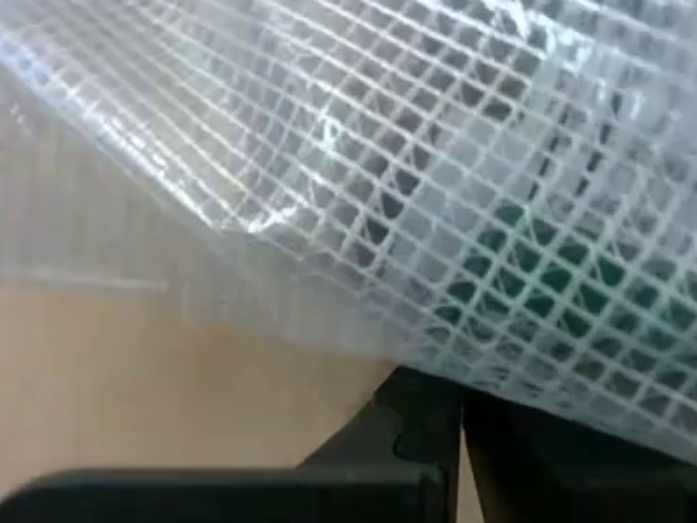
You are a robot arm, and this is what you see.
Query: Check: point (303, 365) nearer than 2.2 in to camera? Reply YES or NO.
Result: NO
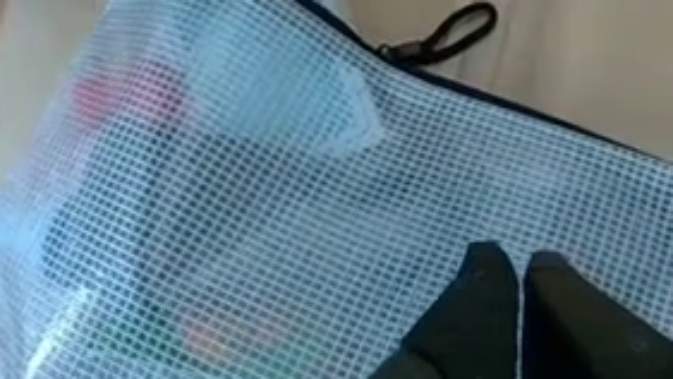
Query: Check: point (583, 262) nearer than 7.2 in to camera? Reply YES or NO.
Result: NO
